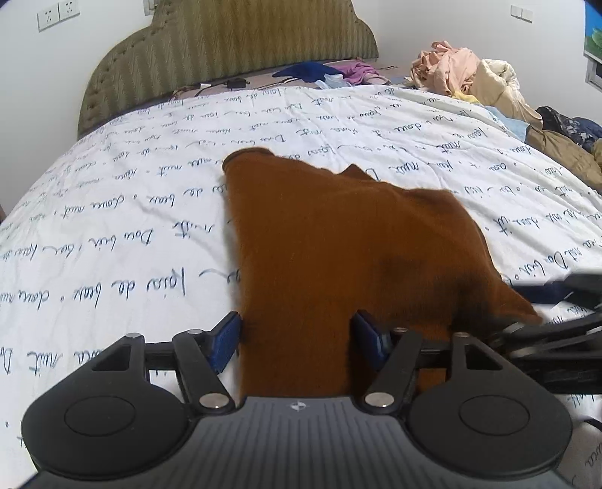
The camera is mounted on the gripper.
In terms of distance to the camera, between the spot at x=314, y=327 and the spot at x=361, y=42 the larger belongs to the spot at x=361, y=42.
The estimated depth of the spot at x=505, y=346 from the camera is 4 in.
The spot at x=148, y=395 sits 2 in from the camera.
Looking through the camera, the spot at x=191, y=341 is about 4 in away.
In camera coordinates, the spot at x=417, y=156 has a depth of 14 in.
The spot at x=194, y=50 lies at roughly 36 in from the camera.
